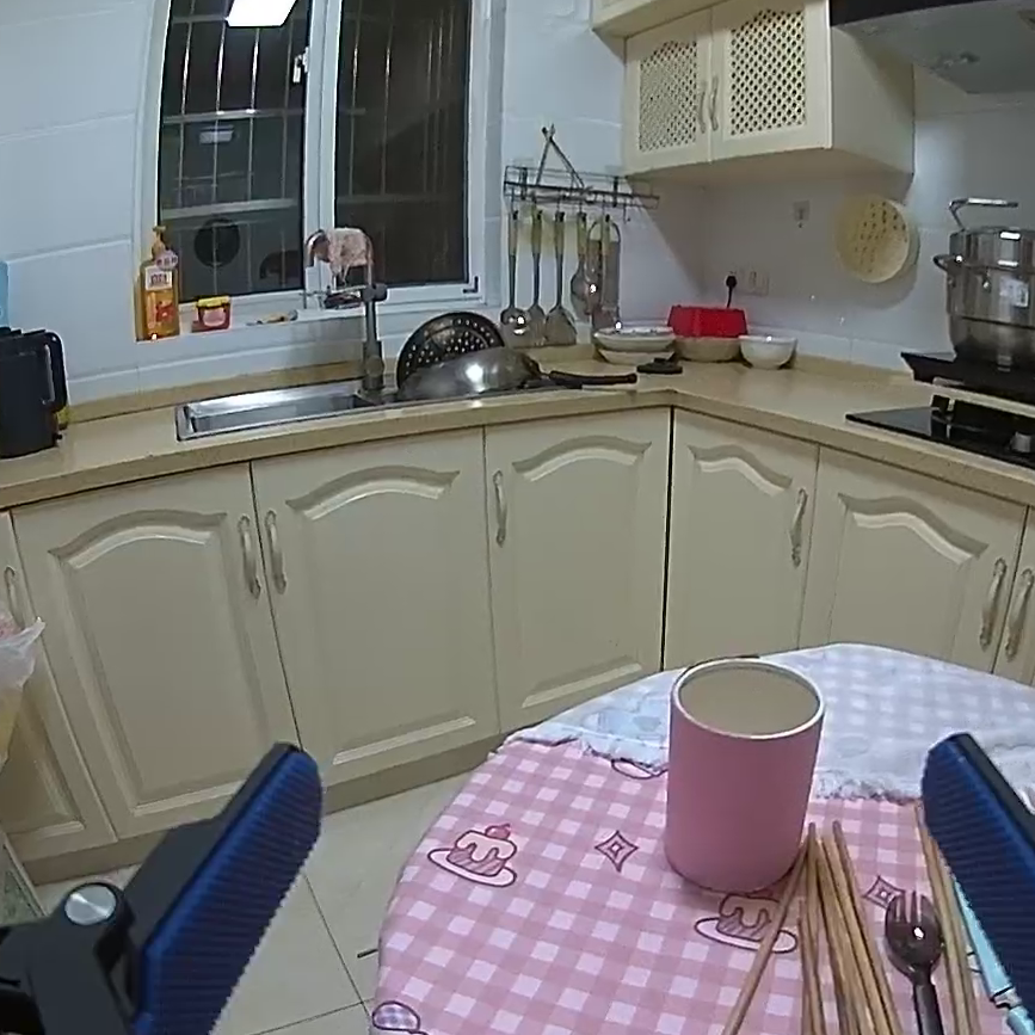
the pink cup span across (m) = 0.076
